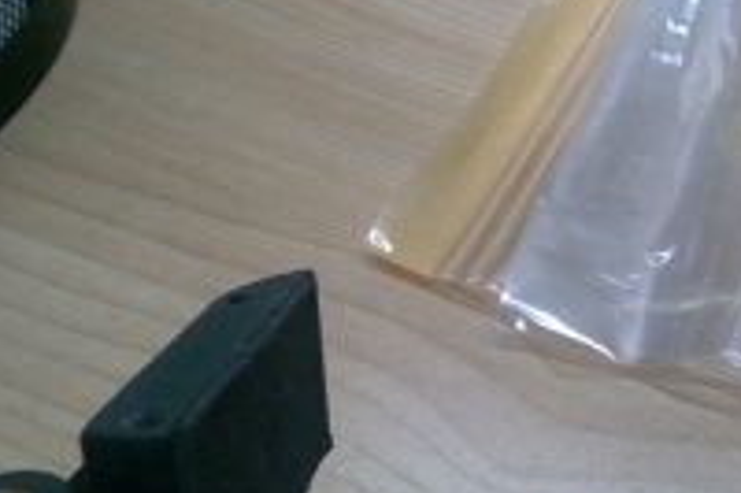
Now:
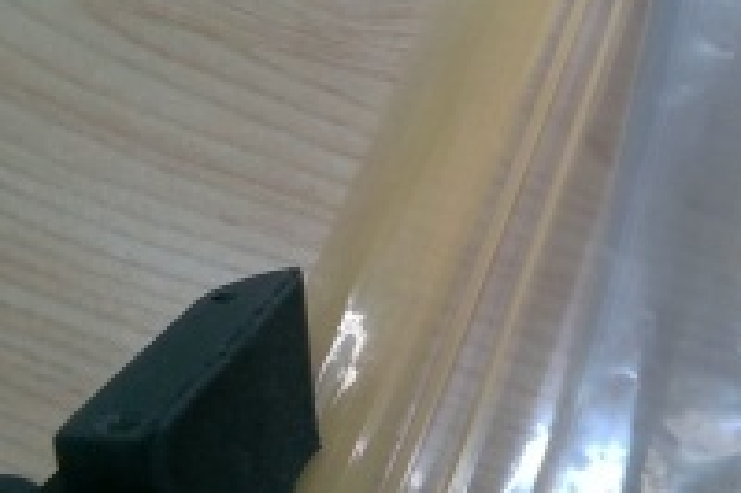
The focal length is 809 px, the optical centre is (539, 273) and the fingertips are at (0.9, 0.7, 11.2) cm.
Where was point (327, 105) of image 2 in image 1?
[495, 19]
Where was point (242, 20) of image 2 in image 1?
out of view
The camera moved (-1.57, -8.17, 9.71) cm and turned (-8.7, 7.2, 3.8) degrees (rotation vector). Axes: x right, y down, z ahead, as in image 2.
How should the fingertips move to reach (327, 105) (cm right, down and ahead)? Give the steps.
In image 1: (495, 19)
Lens distortion: small
With the camera's turn undone = (495, 19) rotated by (8.7, -7.2, -3.8) degrees = (363, -122)
Shift in y = -122 - 105 = -227 px
Pixels from centre = -122 - 273 = -395 px
Depth = (focal length * move down - pixels from centre * move ahead) / shift = (809 * (-8.17) - (-395) * 9.71) / (-227) = (-6609.53 - (-3835.45)) / (-227) = -2774.08 / (-227) = 12.2 cm
Right of the camera = (x - centre x) * depth / focal length = (327 - 539) * 12.2 / 809 = -3.2 cm
Down from the camera = (y - centre y) * depth / focal length = (105 - 273) * 12.2 / 809 = -2.5 cm
Offset = (right, down, depth) - fingertips = (-3.2, -2.5, 12.2) - (0.9, 0.7, 11.2) = (-4.1, -3.2, 1.0) cm
Would closing now pinch that exact spot? no
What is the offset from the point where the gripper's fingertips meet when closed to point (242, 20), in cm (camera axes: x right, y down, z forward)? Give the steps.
In image 1: out of view, so can't triangulate
Depth: about 12.6 cm
Right of the camera = (x - centre x) * depth / focal length = (242 - 539) * 12.6 / 809 = -4.6 cm
Down from the camera = (y - centre y) * depth / focal length = (20 - 273) * 12.6 / 809 = -3.9 cm
Offset = (right, down, depth) - fingertips = (-4.6, -3.9, 12.6) - (0.9, 0.7, 11.2) = (-5.5, -4.6, 1.4) cm
Would closing now pinch that exact spot? no
